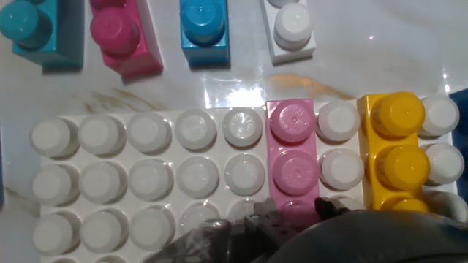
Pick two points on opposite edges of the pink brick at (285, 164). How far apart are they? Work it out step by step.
Real size ≈ 3.2 cm
Edge pixels: (268, 165), (317, 163)
Size in pixels = √((317 − 268)² + (165 − 163)²) = 49 px
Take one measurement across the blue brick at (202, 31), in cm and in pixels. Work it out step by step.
Real size ≈ 3.2 cm
Edge pixels: (180, 33), (228, 30)
Size in pixels = √((228 − 180)² + (33 − 30)²) = 48 px
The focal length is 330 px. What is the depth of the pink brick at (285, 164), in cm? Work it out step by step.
Distance from the camera = focal length × real size / size in pixels = 330 × 3.2 / 49 = 21.6 cm
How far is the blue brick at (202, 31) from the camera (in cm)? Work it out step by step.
Distance from the camera = focal length × real size / size in pixels = 330 × 3.2 / 48 = 22.0 cm
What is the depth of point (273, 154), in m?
0.220
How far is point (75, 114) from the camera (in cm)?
25.9
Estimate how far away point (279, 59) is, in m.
0.252
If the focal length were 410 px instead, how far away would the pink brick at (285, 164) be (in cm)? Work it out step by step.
Distance from the camera = focal length × real size / size in pixels = 410 × 3.2 / 49 = 26.8 cm
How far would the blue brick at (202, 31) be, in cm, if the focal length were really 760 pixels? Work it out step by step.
Distance from the camera = focal length × real size / size in pixels = 760 × 3.2 / 48 = 50.7 cm
